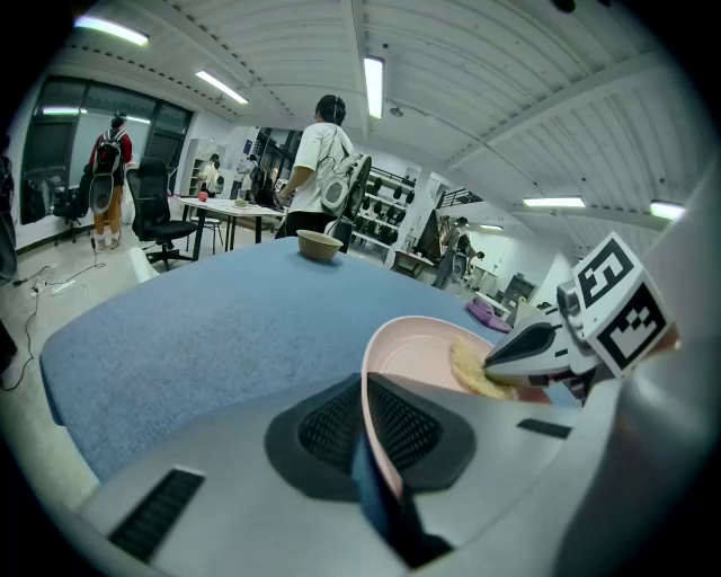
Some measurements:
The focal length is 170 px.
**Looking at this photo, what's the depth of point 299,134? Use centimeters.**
approx. 352.8 cm

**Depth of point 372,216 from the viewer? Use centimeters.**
approx. 316.3 cm

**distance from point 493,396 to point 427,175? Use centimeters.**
approx. 394.2 cm

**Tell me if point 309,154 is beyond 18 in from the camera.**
yes

